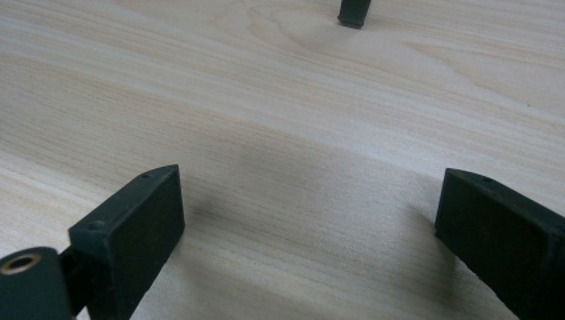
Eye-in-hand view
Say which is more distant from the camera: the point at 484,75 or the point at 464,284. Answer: the point at 484,75
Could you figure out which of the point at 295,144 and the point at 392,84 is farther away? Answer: the point at 392,84
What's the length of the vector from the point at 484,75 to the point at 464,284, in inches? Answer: about 4.7 inches
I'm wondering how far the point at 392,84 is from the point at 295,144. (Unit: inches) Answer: about 2.7 inches
